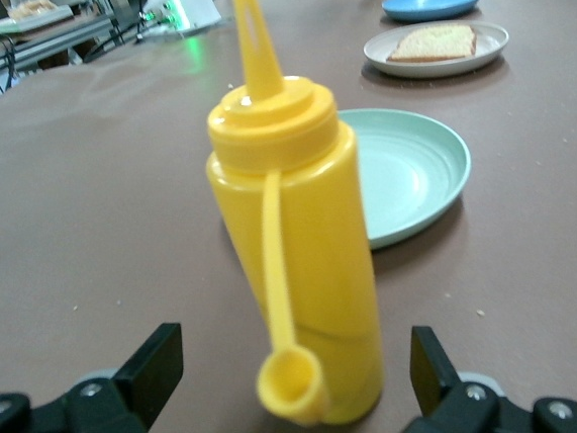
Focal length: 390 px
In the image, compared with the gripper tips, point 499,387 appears lower.
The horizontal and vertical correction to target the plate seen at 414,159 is 9.1 cm right and 6.7 cm up.
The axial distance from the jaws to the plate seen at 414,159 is 18.8 cm.
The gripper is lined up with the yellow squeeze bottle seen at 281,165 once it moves 0.1 cm left and 7.3 cm up.
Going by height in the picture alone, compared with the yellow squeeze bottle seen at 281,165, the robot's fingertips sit lower.
